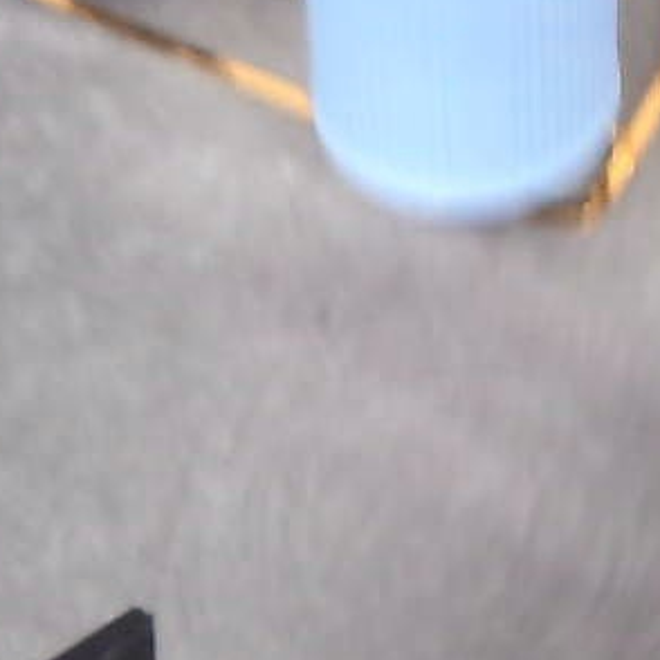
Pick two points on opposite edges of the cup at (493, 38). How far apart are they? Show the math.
Actual size ≈ 7.5 cm
Opposite edges: (308, 43), (615, 35)
Size in pixels = √((615 - 308)² + (43 - 35)²) = 307 px
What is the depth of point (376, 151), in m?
0.252
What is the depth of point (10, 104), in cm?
34.1
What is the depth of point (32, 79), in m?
0.344
